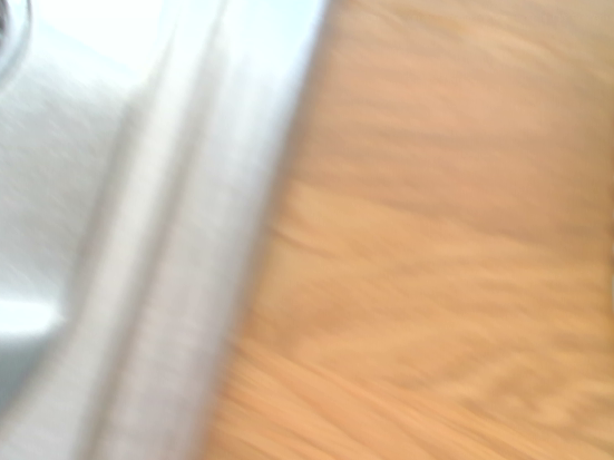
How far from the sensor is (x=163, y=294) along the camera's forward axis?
18.4cm

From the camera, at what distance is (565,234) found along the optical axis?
190 millimetres

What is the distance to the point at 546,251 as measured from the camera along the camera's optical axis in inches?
7.47

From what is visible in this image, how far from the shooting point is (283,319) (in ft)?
0.61

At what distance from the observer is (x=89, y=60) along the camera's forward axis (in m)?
0.19

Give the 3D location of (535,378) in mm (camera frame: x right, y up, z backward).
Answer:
(64, -41, -188)

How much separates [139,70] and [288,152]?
4.6 cm

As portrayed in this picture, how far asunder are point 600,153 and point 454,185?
0.139ft

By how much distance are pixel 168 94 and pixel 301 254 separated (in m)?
0.06

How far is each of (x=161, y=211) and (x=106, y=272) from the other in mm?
22

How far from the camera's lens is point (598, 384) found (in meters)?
0.19

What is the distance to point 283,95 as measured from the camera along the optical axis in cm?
18.8

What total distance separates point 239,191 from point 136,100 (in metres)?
0.04

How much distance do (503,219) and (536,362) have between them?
41mm

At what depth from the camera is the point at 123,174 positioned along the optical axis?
18.6 cm

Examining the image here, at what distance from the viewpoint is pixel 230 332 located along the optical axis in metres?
0.18

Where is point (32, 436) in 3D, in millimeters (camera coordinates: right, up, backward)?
(-73, -55, -183)

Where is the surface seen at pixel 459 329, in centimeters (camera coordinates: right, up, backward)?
(4.2, -2.8, -18.8)
